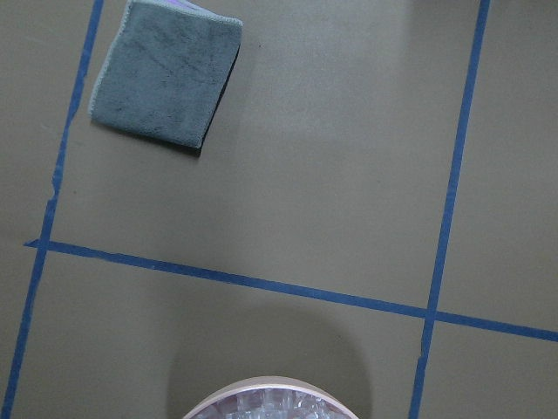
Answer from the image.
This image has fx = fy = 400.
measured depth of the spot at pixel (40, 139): 41.3 cm.
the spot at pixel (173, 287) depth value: 41.0 cm.
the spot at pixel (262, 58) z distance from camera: 42.5 cm.
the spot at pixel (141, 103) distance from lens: 40.3 cm.
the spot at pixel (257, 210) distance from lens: 41.7 cm.
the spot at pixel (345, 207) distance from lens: 42.1 cm.
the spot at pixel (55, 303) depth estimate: 40.5 cm.
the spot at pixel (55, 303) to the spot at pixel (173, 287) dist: 11.9 cm.
